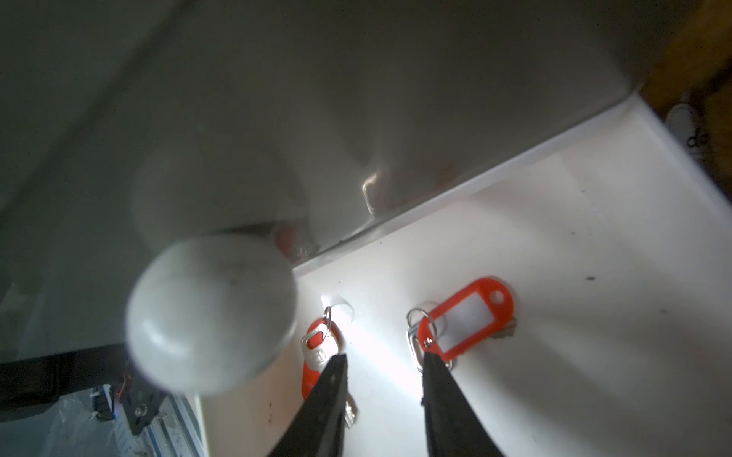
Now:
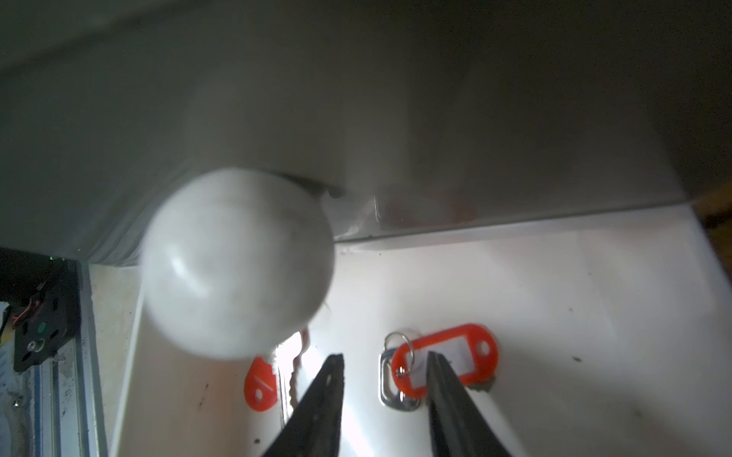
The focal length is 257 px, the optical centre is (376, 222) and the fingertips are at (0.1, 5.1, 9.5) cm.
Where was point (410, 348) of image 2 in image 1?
[429, 320]
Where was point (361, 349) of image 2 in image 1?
[389, 333]
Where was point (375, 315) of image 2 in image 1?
[393, 299]
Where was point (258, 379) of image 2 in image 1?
[310, 385]
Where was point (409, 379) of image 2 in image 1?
[438, 346]
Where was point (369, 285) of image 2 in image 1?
[381, 274]
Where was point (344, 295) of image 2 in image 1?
[360, 291]
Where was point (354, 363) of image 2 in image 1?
[387, 347]
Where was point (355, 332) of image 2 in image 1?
[380, 320]
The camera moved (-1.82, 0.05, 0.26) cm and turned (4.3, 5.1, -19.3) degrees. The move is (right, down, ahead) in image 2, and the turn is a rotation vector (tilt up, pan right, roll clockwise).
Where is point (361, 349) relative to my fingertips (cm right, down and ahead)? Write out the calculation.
Same point in image 1: (389, 333)
Lens distortion: small
Corrected for the turn = (389, 333) rotated by (-4.3, -5.1, 19.3) degrees = (324, 351)
Parallax in x = 324 - 361 = -37 px
Pixels from centre = 324 - 376 = -52 px
Depth = (focal length * move right - pixels from centre * move ahead) / parallax = (257 * (-1.82) - (-52) * 0.26) / (-37) = (-467.74 - (-13.52)) / (-37) = -454.22 / (-37) = 12.3 cm
Right of the camera: about -0.7 cm
Down from the camera: about 5.7 cm
From the fingertips = (right, down, depth) - fingertips = (-0.7, 5.7, 12.3) - (0.1, 5.1, 9.5) = (-0.8, 0.6, 2.8) cm
Between the fingers? no
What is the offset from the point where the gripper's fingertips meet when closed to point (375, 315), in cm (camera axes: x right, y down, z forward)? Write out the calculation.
Same point in image 1: (393, 299)
Lens distortion: small, but non-square pixels can throw off triangulation
Depth by eye: about 13.6 cm
Right of the camera: about -0.1 cm
Down from the camera: about 4.6 cm
From the fingertips = (right, down, depth) - fingertips = (-0.1, 4.6, 13.6) - (0.1, 5.1, 9.5) = (-0.2, -0.5, 4.1) cm
Between the fingers? no
